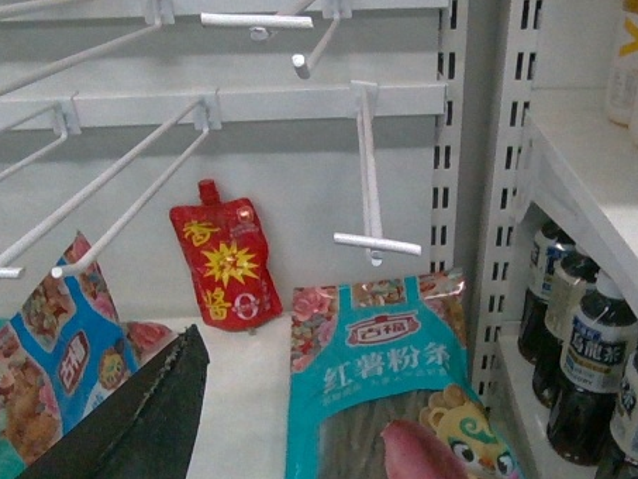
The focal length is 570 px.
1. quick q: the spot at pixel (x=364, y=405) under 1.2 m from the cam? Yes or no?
yes
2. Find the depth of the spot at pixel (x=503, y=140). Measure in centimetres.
57.1 cm
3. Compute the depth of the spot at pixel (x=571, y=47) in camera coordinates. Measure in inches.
20.3 in
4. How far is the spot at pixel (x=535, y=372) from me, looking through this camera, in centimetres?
60.9 cm
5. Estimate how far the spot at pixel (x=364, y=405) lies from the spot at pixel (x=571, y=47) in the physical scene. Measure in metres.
0.389 m
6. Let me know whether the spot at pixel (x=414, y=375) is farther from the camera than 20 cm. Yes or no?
yes
